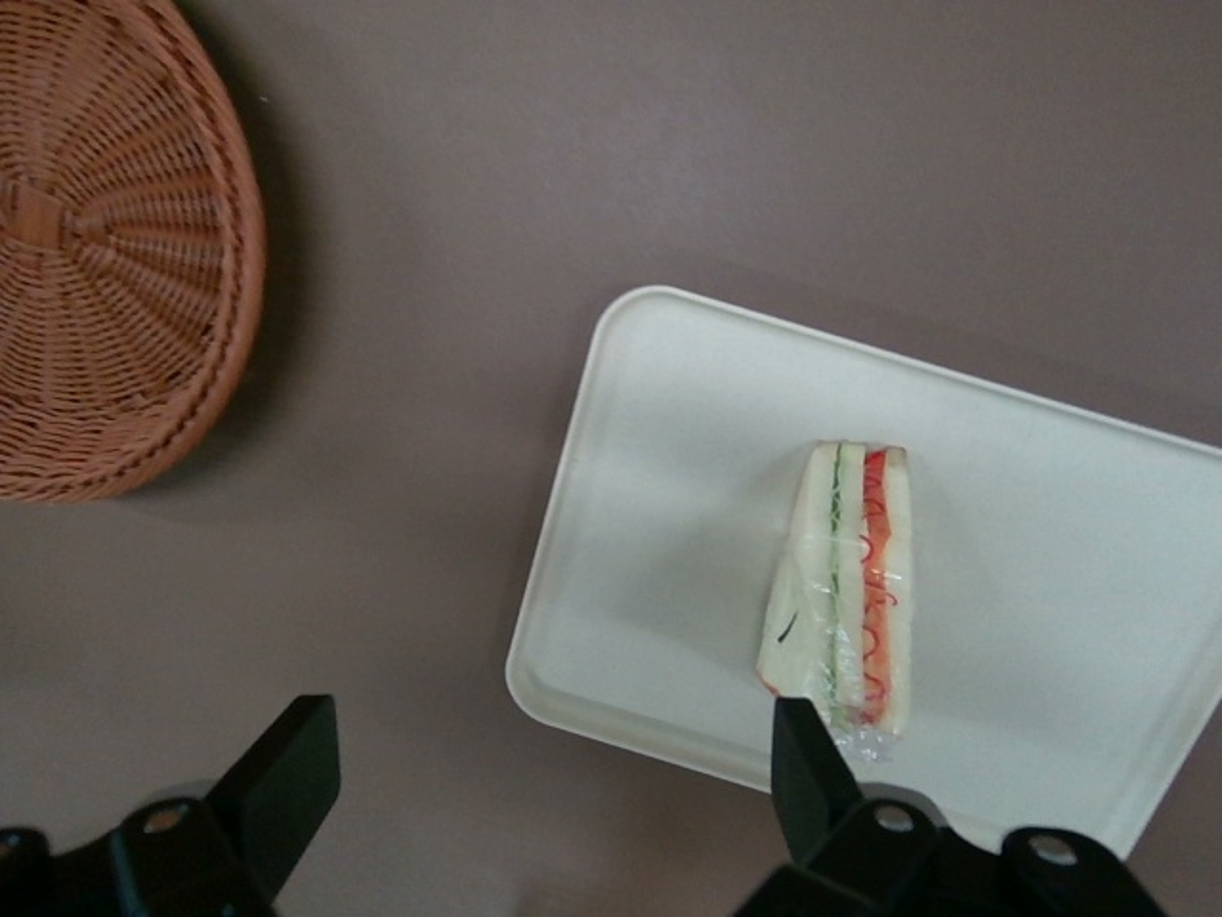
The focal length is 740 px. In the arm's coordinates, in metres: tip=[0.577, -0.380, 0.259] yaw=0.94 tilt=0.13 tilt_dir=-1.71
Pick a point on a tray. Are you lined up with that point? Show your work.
Tray: at (1070, 554)
Where the gripper would land: (645, 460)
Offset right in the picture ≈ 0.227 m
Offset up in the picture ≈ -0.048 m
Picture right, in the arm's axes = (cos(yaw), sin(yaw)) = (cos(0.94), sin(0.94)) = (0.590, 0.808)
Picture up, in the arm's axes = (-sin(yaw), cos(yaw)) = (-0.808, 0.590)
Move = offset right × picture right + offset up × picture up = 0.227 × (0.590, 0.808) + (-0.048) × (-0.808, 0.590) = (0.173, 0.155) m
Goal = tip + move = (0.577, -0.380) + (0.173, 0.155) = (0.750, -0.225) m
Length of the move = √(0.173² + 0.155²) = 0.232 m
Lined up (within 0.02 m)? 0.232 ≥ 0.02, so no
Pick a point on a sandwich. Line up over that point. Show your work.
Sandwich: at (850, 595)
Where the gripper would land: (645, 460)
Offset right in the picture ≈ 0.100 m
Offset up in the picture ≈ -0.049 m
Picture right, in the arm's axes = (cos(yaw), sin(yaw)) = (cos(0.94), sin(0.94)) = (0.590, 0.808)
Picture up, in the arm's axes = (-sin(yaw), cos(yaw)) = (-0.808, 0.590)
Move = offset right × picture right + offset up × picture up = 0.100 × (0.590, 0.808) + (-0.049) × (-0.808, 0.590) = (0.099, 0.052) m
Goal = tip + move = (0.577, -0.380) + (0.099, 0.052) = (0.676, -0.328) m
Length of the move = √(0.099² + 0.052²) = 0.112 m
Lined up before the move (within 0.02 m)? 0.112 ≥ 0.02, so no
